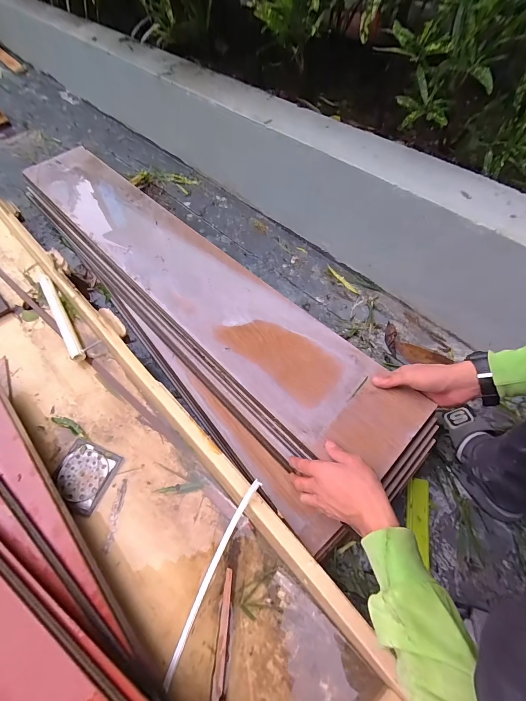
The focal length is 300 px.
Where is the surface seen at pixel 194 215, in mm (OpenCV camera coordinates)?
(-219, -432, 955)

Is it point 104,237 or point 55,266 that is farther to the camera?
point 104,237

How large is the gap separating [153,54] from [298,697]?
63.08 inches

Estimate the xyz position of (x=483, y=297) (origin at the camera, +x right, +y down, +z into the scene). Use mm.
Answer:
(424, -101, 573)

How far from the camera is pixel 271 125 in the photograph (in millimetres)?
720

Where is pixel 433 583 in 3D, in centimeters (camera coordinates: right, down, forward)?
(15.8, 21.6, 27.7)

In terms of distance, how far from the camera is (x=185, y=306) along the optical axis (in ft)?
1.993

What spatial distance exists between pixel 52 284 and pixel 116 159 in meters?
0.723

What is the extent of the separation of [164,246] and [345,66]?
0.946 m

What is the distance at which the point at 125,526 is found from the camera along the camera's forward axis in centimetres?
47.6

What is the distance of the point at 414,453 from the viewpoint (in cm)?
45.5

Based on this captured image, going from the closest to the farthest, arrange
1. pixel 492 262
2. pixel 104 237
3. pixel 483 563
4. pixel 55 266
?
pixel 483 563 < pixel 492 262 < pixel 55 266 < pixel 104 237

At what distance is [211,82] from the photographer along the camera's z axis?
87.2 centimetres

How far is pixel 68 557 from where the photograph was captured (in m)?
0.413

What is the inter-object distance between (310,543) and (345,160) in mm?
722

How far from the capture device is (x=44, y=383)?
602 mm

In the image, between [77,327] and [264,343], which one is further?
[77,327]

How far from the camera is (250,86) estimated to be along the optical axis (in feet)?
2.686

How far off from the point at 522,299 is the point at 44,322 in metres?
0.971

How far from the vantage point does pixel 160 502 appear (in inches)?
19.52

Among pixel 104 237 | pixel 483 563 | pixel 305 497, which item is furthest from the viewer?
pixel 104 237

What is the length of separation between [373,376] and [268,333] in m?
0.200

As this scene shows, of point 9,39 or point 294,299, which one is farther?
point 9,39
